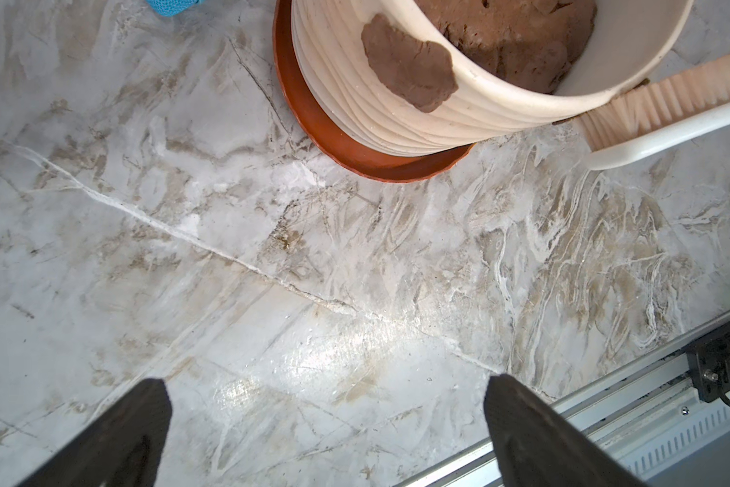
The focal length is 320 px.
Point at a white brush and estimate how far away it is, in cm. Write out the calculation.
Position in the image: (630, 123)
Edge pixels: (675, 75), (696, 136)
Size in the image = √((696 − 675)² + (136 − 75)²) = 65 px
Actual size ≈ 2.9 cm
Distance = focal length × actual size ÷ size in the image = 320 × 2.9 ÷ 65 = 14.3 cm
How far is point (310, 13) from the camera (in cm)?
18.4
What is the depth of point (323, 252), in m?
0.30
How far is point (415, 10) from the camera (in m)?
0.12
